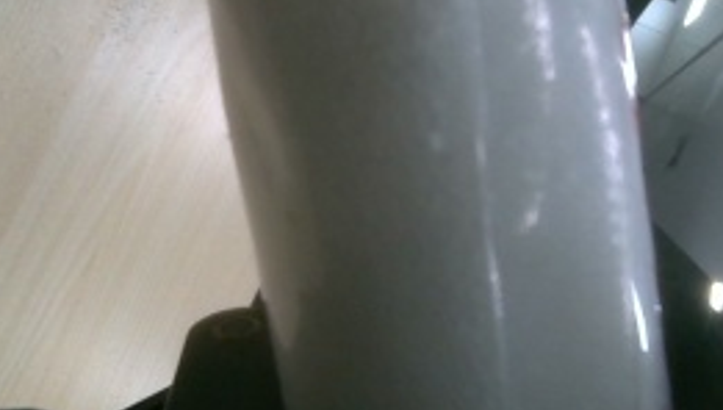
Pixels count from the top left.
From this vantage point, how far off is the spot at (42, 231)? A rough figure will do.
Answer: 10 in.
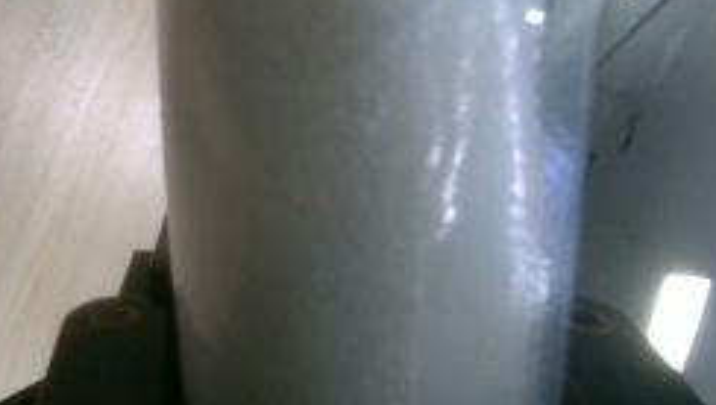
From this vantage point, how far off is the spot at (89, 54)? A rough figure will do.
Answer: 10 in.
